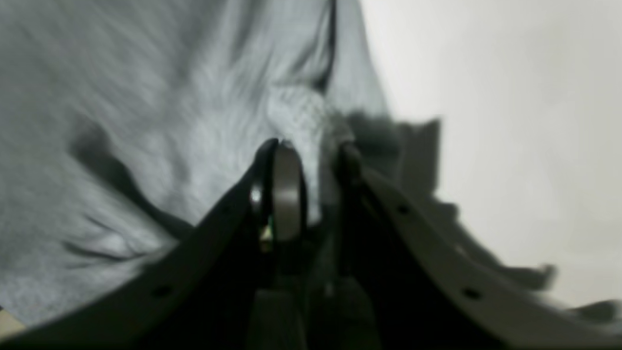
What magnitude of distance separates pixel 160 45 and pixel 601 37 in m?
0.165

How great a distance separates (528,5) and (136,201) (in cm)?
17.4

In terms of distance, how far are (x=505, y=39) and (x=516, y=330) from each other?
0.360 ft

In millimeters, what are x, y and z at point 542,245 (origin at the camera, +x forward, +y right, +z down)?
(143, 104, 32)

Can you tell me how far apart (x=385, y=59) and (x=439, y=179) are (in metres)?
0.055

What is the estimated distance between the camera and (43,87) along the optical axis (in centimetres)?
14.5

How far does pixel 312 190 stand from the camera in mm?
97

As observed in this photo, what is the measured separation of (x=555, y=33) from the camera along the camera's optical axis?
11.6 cm

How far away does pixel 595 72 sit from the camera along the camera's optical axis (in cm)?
11.9

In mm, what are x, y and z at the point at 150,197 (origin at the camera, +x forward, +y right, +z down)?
(141, -70, 10)

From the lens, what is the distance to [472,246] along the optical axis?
14.6cm

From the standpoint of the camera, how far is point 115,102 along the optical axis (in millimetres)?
135

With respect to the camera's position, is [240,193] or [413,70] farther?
[413,70]

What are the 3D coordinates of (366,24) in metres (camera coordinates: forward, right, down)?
(0.121, 0.021, -0.056)

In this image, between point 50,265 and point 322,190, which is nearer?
point 322,190

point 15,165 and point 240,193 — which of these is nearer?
point 240,193

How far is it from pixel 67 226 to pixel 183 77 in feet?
0.296

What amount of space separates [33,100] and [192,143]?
0.082 meters

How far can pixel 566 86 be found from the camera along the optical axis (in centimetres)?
12.2

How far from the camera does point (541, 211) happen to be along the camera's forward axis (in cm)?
13.8

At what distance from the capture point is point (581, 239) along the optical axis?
0.458ft
